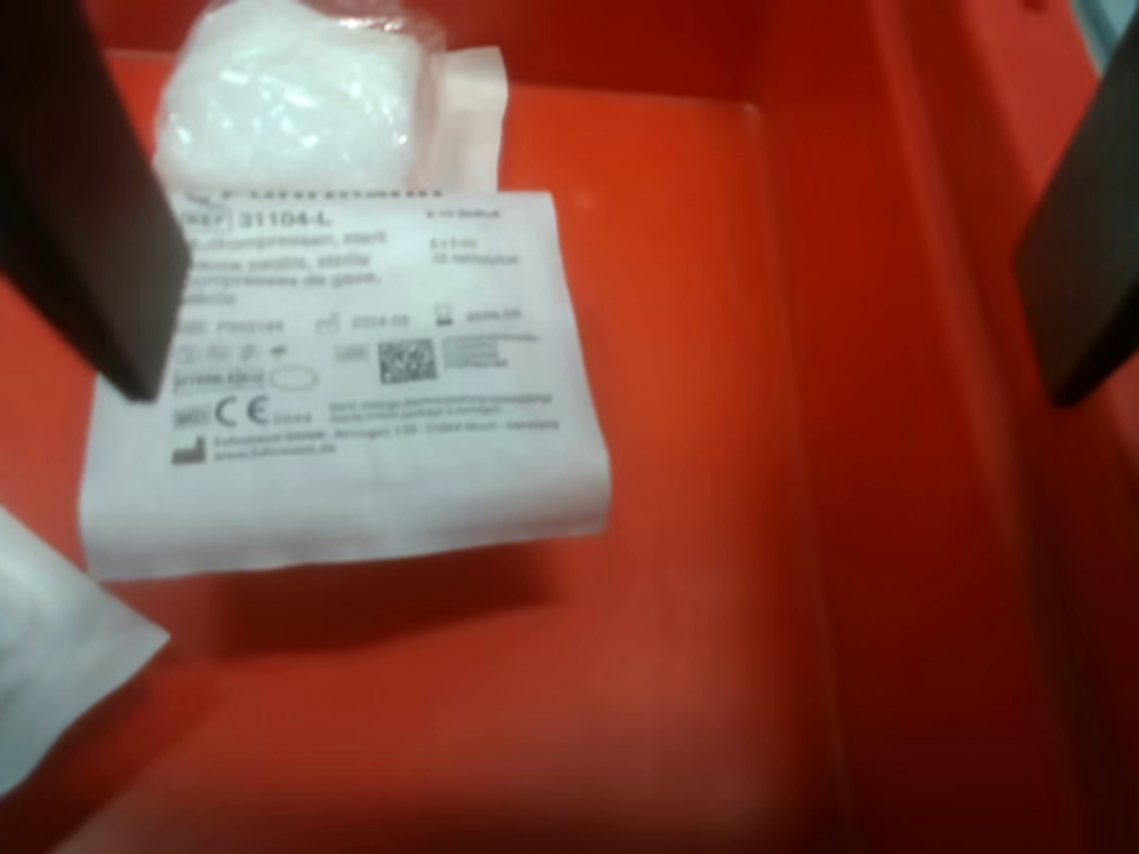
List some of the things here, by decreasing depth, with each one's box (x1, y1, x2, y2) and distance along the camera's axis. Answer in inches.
- white gauze packet: [155, 0, 443, 190], 7.8 in
- red plastic bin: [0, 0, 1139, 854], 6.5 in
- white gauze packet: [80, 194, 610, 580], 6.3 in
- white gauze packet: [0, 507, 169, 797], 6.2 in

